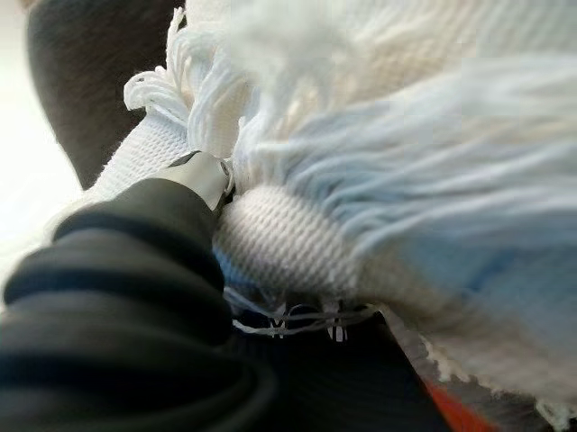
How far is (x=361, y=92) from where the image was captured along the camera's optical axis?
74mm

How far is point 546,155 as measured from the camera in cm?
5.6

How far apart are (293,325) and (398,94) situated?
76 millimetres

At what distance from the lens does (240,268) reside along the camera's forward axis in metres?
0.089

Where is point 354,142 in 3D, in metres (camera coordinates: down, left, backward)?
(-0.015, -0.023, -0.073)

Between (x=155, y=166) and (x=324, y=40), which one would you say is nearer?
(x=324, y=40)

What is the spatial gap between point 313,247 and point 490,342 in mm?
48

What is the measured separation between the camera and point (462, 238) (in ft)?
0.208

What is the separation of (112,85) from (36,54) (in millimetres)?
105

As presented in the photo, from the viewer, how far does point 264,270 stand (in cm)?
8.5

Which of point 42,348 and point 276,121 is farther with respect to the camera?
point 276,121

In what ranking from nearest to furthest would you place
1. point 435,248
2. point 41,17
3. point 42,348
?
point 42,348 → point 435,248 → point 41,17

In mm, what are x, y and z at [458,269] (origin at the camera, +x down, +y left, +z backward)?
(17, -45, -66)

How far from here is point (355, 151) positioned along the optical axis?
0.240 feet

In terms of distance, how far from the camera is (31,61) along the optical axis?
0.446m

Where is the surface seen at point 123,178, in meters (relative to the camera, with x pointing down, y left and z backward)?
(-0.008, 0.060, -0.117)

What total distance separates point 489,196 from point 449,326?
0.035m

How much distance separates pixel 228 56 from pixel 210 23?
0.014 m

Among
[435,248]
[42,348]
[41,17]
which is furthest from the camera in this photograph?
[41,17]

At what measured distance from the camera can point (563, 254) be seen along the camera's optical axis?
5.6 cm

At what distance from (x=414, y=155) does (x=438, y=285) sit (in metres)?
0.033

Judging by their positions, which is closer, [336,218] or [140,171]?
[336,218]

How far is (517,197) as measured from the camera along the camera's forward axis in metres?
0.058
